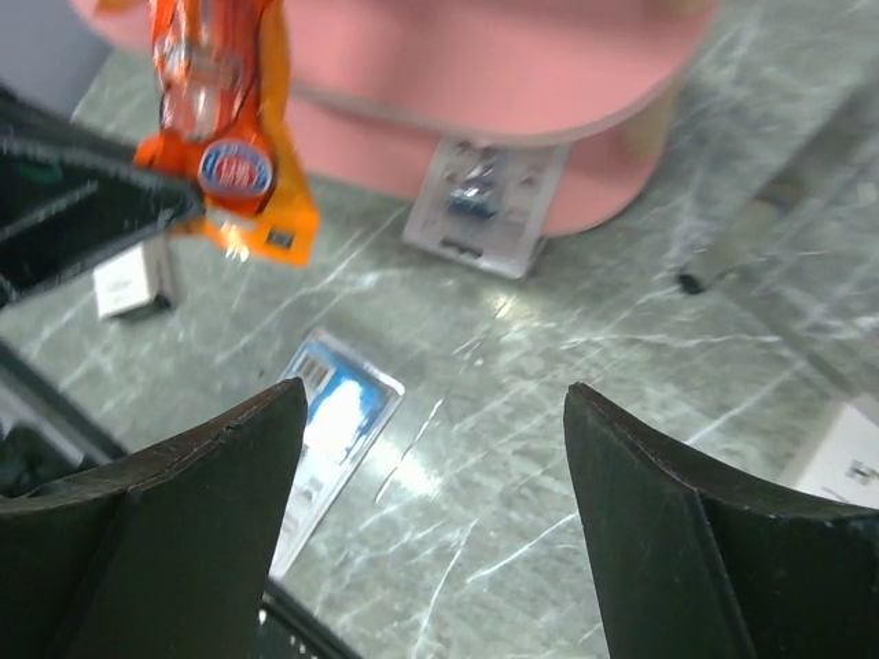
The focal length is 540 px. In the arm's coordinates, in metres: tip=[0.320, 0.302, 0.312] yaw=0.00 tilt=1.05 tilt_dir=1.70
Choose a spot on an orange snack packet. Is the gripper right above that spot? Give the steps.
Orange snack packet: at (221, 55)
Spot straight below the gripper: (527, 406)
Error right in the picture ~ -0.078 m
Error up in the picture ~ 0.120 m
Picture right, in the arm's axes = (cos(yaw), sin(yaw)) = (cos(0.00), sin(0.00)) = (1.000, 0.000)
Picture up, in the arm's axes = (-sin(yaw), cos(yaw)) = (0.000, 1.000)
Move = error right * picture right + error up * picture up = -0.078 * (1.000, 0.000) + 0.120 * (0.000, 1.000) = (-0.078, 0.120) m
Target = tip + move = (0.320, 0.302) + (-0.078, 0.120) = (0.242, 0.422) m
Length of the move = sqrt((-0.078)**2 + 0.120**2) = 0.143 m
Lined up (within 0.02 m)? 0.143 >= 0.02, so no
